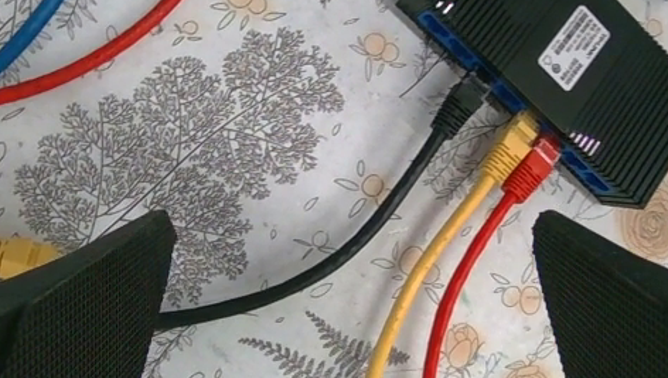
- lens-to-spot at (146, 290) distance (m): 0.13
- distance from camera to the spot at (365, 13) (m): 0.26
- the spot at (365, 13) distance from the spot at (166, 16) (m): 0.08
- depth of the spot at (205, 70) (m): 0.24
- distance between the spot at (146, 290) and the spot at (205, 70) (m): 0.13
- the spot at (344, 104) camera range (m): 0.26
